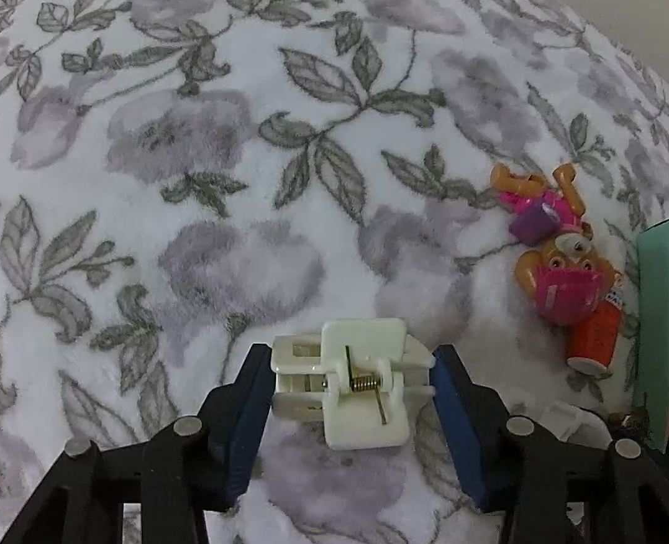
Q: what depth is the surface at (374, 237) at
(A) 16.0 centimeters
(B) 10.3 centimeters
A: (A)
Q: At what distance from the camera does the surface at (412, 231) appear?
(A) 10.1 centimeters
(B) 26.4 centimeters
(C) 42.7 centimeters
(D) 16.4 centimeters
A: (D)
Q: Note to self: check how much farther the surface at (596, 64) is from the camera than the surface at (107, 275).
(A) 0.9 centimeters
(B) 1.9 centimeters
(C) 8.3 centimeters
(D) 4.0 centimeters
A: (C)
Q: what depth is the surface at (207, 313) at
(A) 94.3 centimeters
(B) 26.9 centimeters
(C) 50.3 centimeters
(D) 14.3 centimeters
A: (D)
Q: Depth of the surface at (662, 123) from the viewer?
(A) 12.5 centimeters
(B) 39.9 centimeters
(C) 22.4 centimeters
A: (C)
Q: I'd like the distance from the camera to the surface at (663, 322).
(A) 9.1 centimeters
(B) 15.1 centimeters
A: (B)
